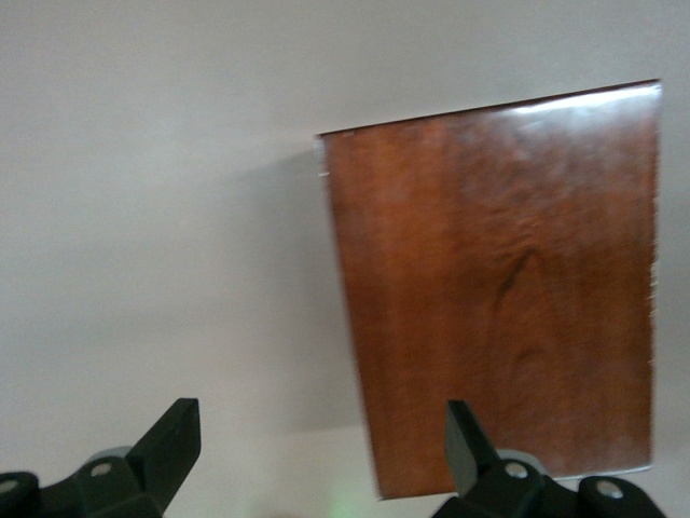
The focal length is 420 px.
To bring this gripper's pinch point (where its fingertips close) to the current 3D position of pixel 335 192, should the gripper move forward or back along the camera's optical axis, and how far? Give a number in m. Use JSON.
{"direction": "forward", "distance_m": 0.169}

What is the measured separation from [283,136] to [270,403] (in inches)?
15.04

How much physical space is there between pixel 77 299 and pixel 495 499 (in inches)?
25.69

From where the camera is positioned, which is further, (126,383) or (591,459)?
(126,383)

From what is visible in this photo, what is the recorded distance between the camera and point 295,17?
492 millimetres

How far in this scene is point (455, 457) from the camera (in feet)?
0.45

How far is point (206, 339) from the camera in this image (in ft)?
1.97

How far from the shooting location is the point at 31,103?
528 mm

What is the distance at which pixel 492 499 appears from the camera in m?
0.09

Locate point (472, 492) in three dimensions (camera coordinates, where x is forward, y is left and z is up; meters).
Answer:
(0.096, -0.029, -0.053)

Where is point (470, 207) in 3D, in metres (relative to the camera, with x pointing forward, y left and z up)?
(0.332, -0.097, 0.044)

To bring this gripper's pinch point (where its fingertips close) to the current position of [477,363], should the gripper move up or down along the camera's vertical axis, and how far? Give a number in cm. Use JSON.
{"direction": "down", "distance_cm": 2.5}

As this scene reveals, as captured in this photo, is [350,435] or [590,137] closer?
[590,137]

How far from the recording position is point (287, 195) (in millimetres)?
545

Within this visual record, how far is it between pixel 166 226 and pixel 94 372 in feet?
0.85

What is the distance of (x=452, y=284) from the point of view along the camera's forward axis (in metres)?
0.35

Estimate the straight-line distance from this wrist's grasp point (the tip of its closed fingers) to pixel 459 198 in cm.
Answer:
22.4

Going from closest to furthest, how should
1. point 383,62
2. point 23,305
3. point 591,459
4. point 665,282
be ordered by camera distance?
1. point 591,459
2. point 383,62
3. point 665,282
4. point 23,305

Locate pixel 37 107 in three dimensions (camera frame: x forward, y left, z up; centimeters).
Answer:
(52.9, 39.7, 19.9)

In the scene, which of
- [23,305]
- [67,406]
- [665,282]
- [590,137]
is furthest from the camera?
[67,406]

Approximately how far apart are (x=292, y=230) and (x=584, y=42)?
0.42m

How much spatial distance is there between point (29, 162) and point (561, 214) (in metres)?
0.64

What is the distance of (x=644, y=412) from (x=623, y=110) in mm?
262

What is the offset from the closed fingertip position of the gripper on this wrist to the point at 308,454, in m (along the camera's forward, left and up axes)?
(0.479, 0.051, -0.233)

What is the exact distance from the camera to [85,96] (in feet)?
1.72

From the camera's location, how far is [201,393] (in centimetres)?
62.2

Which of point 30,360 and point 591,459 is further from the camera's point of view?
point 30,360
